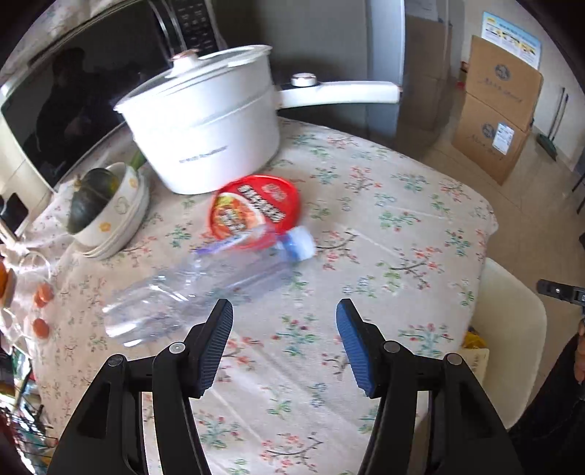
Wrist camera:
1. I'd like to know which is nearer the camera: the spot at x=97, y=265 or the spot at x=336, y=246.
spot at x=336, y=246
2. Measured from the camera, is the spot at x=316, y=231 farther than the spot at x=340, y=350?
yes
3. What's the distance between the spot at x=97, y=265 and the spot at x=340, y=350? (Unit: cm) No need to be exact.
41
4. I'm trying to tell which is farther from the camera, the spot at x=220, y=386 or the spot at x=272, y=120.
spot at x=272, y=120
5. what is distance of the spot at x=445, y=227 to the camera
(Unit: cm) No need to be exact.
24
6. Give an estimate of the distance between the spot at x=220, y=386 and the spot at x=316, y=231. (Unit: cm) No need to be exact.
20
